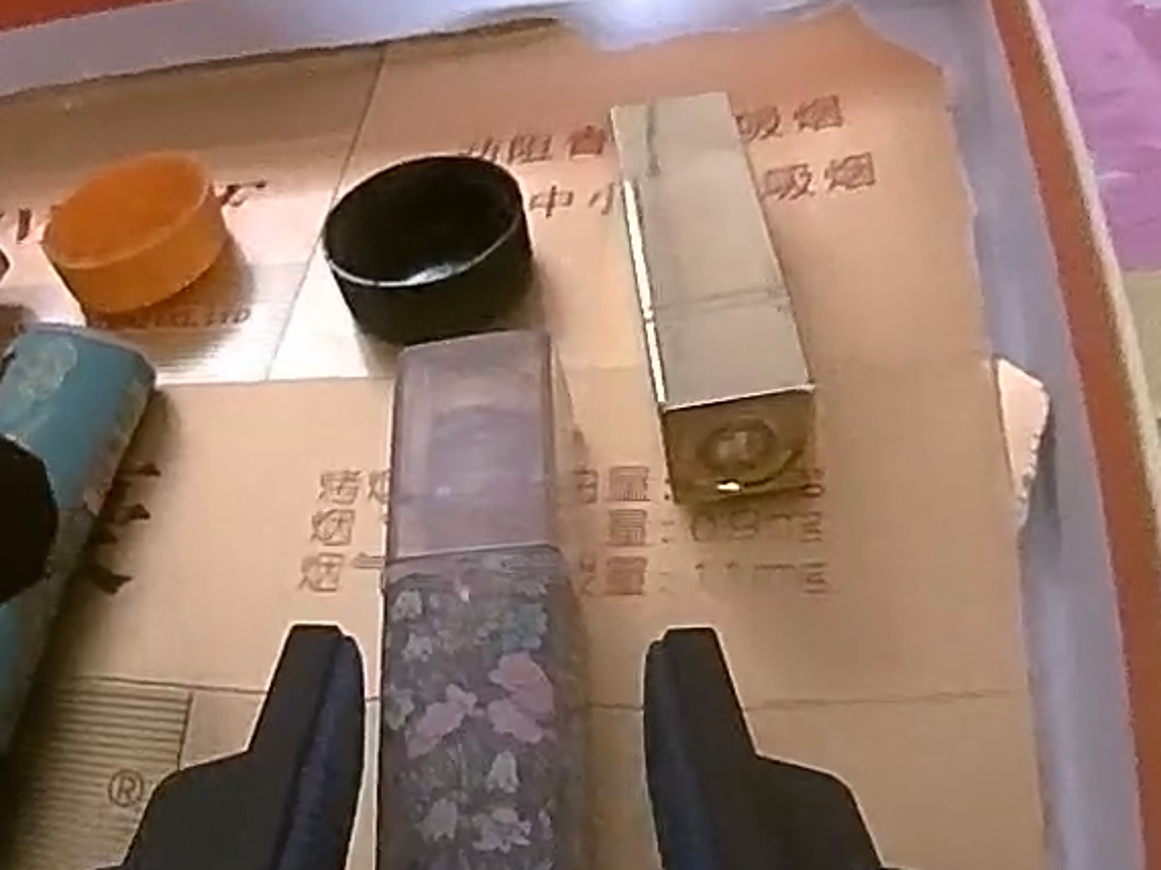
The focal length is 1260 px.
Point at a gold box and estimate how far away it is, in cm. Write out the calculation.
Position in the image: (699, 243)
Edge pixels: (640, 309), (785, 282)
Apparent span = √((785 - 640)² + (309 - 282)²) = 147 px
Physical span ≈ 1.8 cm
Distance = focal length × physical span / apparent span = 1260 × 1.8 / 147 = 15.4 cm
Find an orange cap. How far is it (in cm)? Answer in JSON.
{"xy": [133, 235], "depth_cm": 20.2}
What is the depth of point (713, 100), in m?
0.178
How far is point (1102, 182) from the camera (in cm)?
18.2
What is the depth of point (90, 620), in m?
0.162
